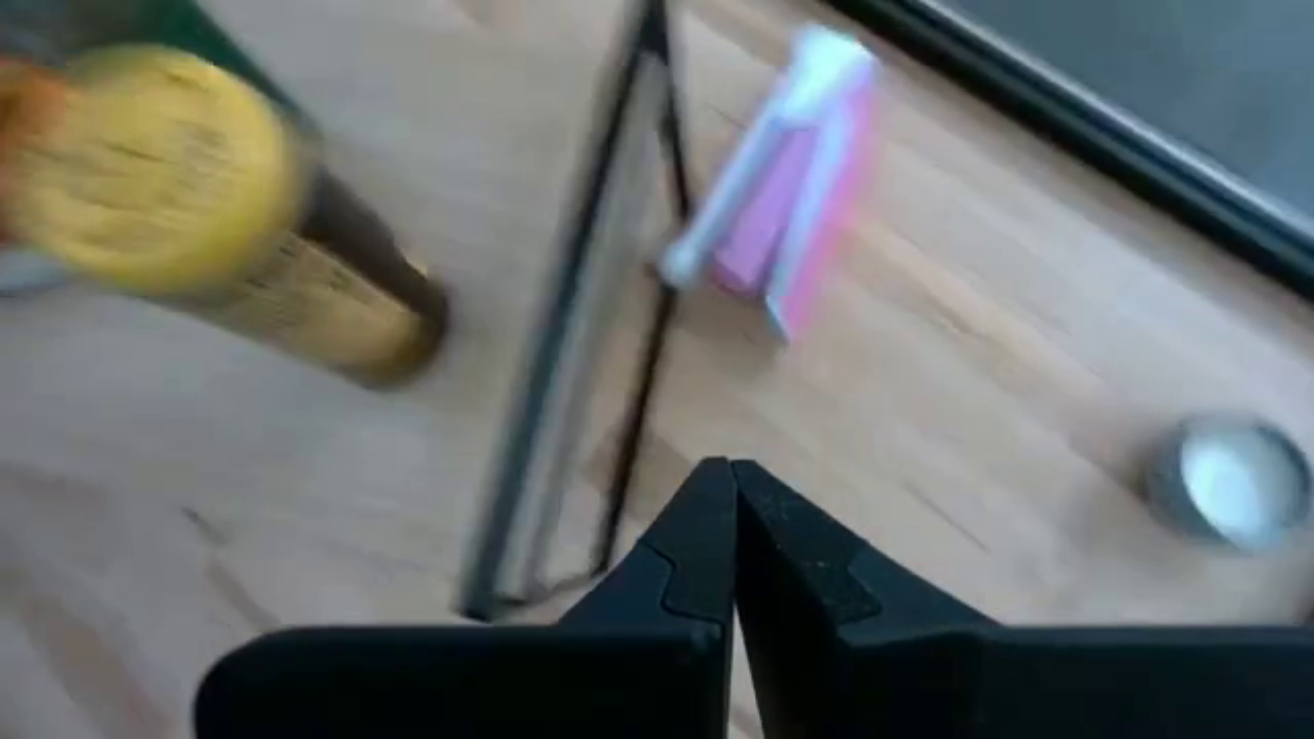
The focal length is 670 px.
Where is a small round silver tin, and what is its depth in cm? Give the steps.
Position in the image: (1228, 475)
Endpoints: (1210, 543), (1247, 419)
Apparent span = sqrt((1247 - 1210)^2 + (543 - 419)^2) = 129 px
Physical span: about 6.2 cm
Depth = focal length * physical span / apparent span = 670 * 6.2 / 129 = 32.2 cm
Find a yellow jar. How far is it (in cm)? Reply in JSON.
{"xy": [185, 185], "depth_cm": 20.4}
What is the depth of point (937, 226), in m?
0.377
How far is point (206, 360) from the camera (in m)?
0.388
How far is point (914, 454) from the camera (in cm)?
35.1
